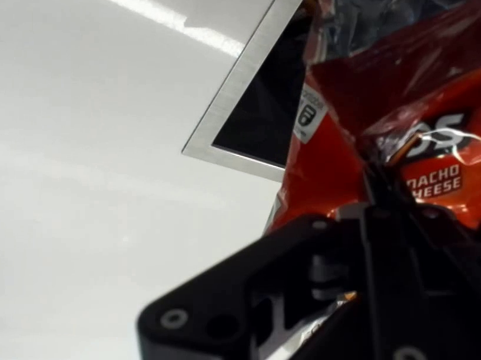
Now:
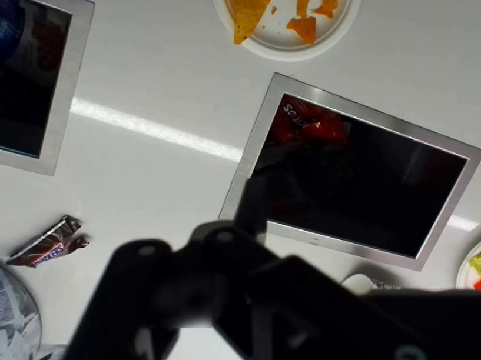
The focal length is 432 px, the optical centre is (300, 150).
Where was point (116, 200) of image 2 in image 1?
[13, 115]
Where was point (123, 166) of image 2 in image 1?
[25, 64]
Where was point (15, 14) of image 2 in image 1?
out of view
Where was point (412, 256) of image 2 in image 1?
hidden
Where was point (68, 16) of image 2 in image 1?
out of view
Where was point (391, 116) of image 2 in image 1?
hidden
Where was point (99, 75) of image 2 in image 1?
out of view
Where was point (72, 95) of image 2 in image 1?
out of view
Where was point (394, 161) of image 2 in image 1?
hidden
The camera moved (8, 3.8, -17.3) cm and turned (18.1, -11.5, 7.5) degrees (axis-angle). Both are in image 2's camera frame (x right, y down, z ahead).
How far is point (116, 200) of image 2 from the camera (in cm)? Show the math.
Match in image 1: (13, 115)
Lens distortion: small
Corrected for the turn = (13, 115) rotated by (-18.1, 11.5, -7.5) degrees = (124, 280)
Shift in y = 280 − 200 = 80 px
Pixels from centre = 280 − 150 = 130 px
Depth = (focal length × move down − pixels from centre × move ahead) / shift = (432 × 3.8 − 130 × (-17.3)) / 80 = (1641.6 − (-2249)) / 80 = 3890.6 / 80 = 48.6 cm
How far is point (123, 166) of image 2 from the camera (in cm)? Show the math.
Match in image 1: (25, 64)
Lens distortion: small
Corrected for the turn = (25, 64) rotated by (-18.1, 11.5, -7.5) degrees = (135, 231)
Shift in y = 231 − 166 = 65 px
Pixels from centre = 231 − 150 = 81 px
Depth = (focal length × move down − pixels from centre × move ahead) / shift = (432 × 3.8 − 81 × (-17.3)) / 65 = (1641.6 − (-1401.3)) / 65 = 3042.9 / 65 = 46.8 cm
